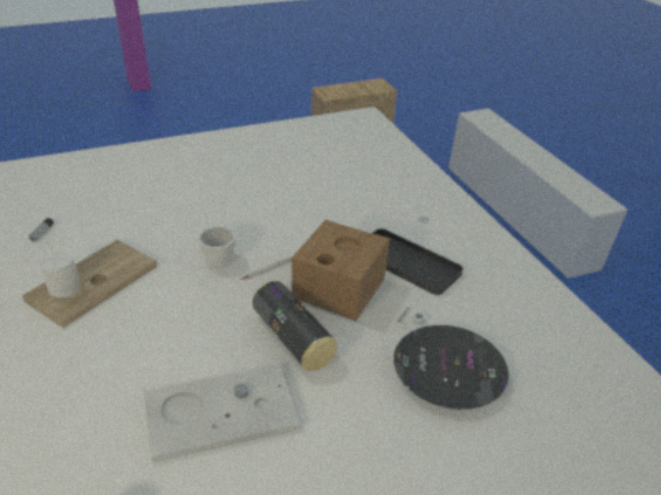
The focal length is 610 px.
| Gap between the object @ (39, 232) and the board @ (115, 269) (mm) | 104 millimeters |
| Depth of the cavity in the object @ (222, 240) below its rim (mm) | 41 millimeters |
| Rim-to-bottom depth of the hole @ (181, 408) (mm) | 5 millimeters |
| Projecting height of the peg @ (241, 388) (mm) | 9 millimeters |
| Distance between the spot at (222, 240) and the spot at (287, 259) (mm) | 103 millimeters |
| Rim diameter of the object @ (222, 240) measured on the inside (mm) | 48 millimeters |
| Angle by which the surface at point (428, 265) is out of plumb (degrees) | 89° |
